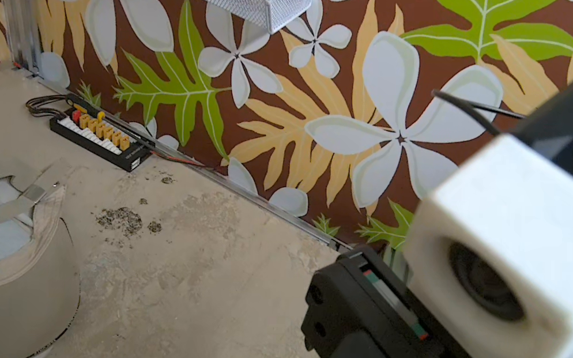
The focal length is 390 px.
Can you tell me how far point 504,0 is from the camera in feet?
1.493

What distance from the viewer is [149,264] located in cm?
49.9

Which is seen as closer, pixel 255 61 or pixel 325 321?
pixel 325 321

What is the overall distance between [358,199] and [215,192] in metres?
0.240

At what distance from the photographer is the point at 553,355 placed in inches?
2.28

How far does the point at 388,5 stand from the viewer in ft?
1.654

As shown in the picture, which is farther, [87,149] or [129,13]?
[129,13]

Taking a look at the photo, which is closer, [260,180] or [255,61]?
[255,61]

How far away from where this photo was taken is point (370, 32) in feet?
1.727

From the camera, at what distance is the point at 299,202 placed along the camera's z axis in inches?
27.99

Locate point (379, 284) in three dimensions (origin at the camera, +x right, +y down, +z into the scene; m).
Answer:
(0.034, 0.036, 0.136)

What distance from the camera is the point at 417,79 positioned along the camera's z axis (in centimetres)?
53.0

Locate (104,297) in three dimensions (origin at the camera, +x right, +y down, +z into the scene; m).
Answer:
(-0.212, 0.131, 0.448)

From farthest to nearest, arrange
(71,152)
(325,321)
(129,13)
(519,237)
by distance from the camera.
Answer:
(129,13) → (71,152) → (325,321) → (519,237)

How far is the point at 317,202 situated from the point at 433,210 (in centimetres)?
62.8

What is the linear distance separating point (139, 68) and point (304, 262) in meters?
0.421

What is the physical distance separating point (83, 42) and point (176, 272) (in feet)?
1.474

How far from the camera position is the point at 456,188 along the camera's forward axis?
0.066m

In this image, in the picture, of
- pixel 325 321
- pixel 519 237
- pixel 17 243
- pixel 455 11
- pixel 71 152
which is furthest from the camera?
pixel 71 152

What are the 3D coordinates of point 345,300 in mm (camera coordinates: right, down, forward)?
(20, 39, 127)

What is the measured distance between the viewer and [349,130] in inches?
23.74

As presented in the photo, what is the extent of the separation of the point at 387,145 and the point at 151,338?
0.407 meters
